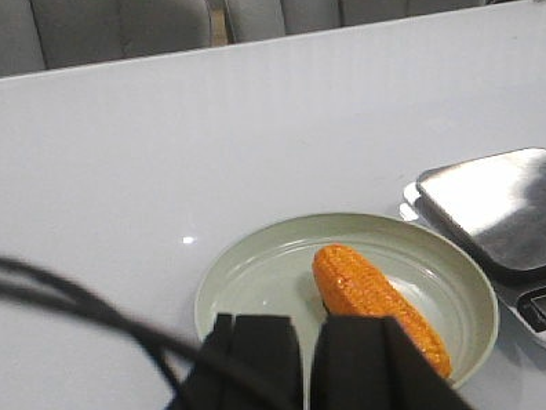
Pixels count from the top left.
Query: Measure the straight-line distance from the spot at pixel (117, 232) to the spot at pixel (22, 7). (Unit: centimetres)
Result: 67.8 centimeters
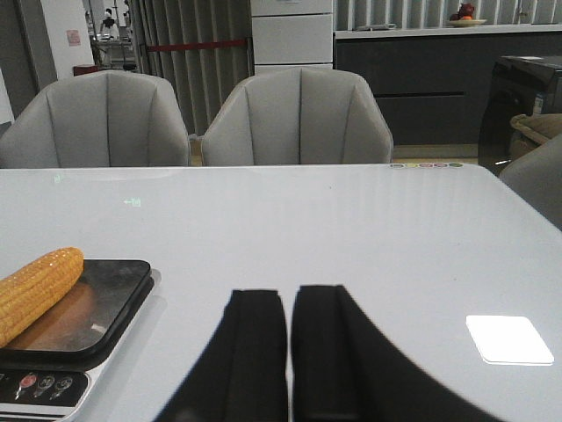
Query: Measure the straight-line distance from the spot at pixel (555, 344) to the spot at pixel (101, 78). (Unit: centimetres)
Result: 118.9 centimeters
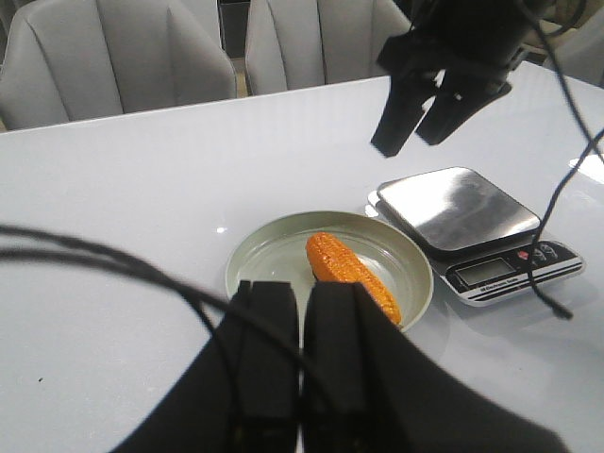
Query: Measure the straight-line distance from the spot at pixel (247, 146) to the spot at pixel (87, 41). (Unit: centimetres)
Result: 56.2 centimeters
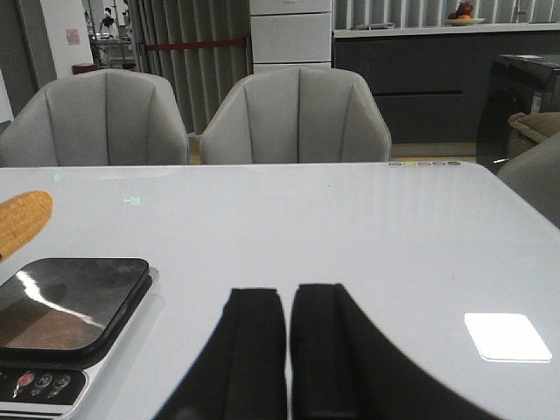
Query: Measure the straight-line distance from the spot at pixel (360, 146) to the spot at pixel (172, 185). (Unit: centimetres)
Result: 48.8 centimeters
